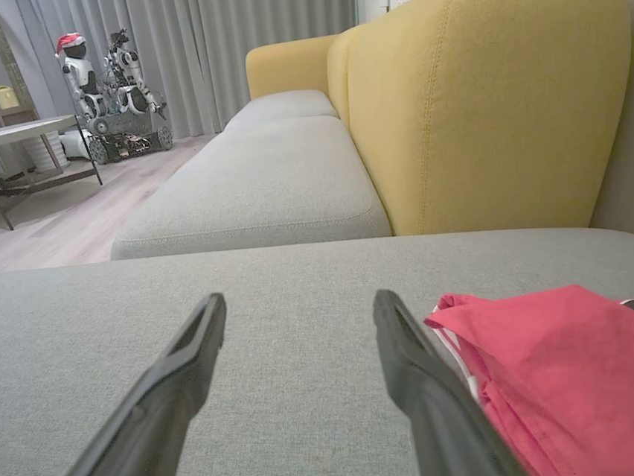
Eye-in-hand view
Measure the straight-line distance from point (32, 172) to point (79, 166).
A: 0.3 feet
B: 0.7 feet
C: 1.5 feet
C: 1.5 feet
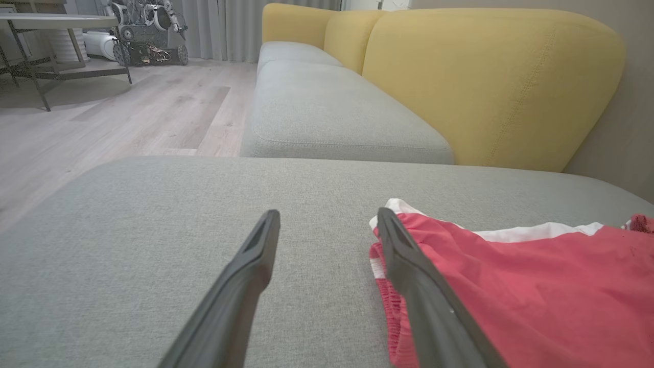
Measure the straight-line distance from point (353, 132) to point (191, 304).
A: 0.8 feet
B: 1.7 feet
B: 1.7 feet
